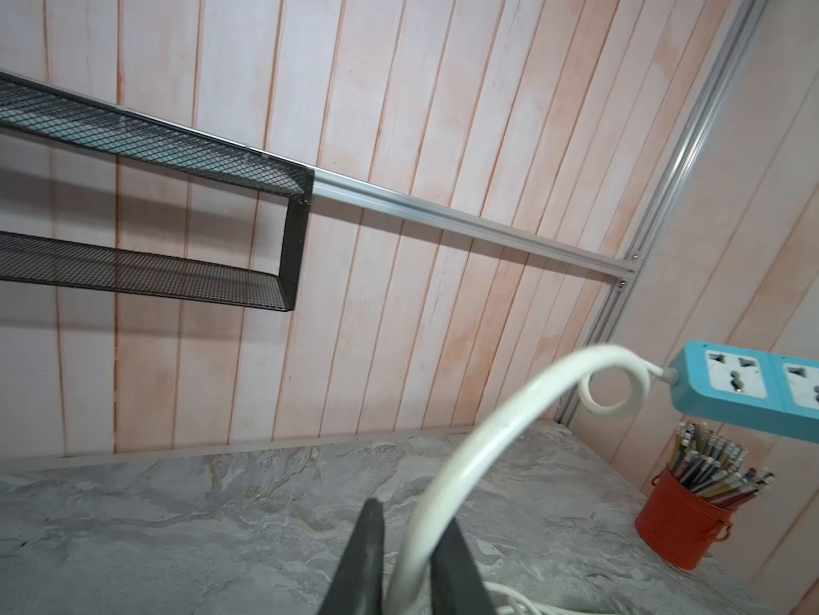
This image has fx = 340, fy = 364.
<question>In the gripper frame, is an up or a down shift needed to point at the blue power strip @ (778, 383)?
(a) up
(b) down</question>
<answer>(b) down</answer>
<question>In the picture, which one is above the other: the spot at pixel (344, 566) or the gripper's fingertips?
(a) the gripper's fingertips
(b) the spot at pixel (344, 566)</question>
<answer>(a) the gripper's fingertips</answer>
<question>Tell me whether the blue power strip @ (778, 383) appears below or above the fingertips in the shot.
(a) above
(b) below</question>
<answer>(a) above</answer>
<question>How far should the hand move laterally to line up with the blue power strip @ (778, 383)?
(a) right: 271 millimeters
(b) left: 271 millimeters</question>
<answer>(a) right: 271 millimeters</answer>
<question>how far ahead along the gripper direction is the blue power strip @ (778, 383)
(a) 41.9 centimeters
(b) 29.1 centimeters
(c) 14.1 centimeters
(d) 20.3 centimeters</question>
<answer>(c) 14.1 centimeters</answer>
